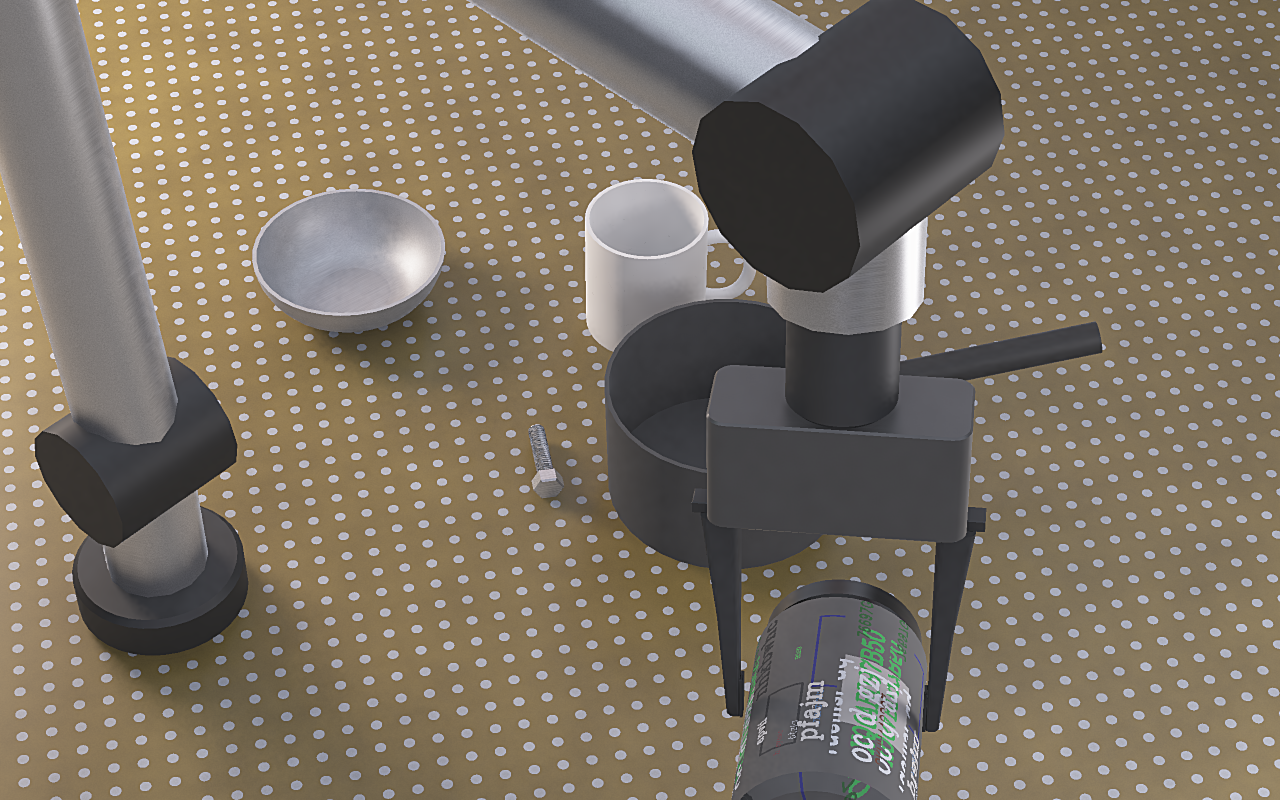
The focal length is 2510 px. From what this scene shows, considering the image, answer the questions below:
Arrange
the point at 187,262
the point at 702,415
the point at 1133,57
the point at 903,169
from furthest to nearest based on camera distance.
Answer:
the point at 1133,57
the point at 187,262
the point at 702,415
the point at 903,169

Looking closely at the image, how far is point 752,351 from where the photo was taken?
177.3 centimetres

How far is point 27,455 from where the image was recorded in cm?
176.7

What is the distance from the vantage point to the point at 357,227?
191.4cm

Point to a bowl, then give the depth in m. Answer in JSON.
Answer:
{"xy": [349, 259], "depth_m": 1.910}

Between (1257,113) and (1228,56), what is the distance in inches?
3.06

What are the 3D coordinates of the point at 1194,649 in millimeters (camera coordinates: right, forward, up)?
(364, 1647, -164)

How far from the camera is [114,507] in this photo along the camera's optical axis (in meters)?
1.528

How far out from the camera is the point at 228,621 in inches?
64.90

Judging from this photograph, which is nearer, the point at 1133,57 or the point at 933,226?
the point at 933,226

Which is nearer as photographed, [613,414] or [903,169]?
[903,169]

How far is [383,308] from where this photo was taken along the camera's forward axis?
5.937ft

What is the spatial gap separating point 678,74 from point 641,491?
2.298 ft

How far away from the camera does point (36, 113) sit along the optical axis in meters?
1.376

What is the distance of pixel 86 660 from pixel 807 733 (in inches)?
26.43

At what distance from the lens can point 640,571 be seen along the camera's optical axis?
1.693 meters

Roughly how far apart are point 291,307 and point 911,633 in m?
0.739

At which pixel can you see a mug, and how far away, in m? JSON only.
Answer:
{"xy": [647, 279], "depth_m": 1.786}

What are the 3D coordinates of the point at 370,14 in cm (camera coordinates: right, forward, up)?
(-23.0, 214.2, 32.9)
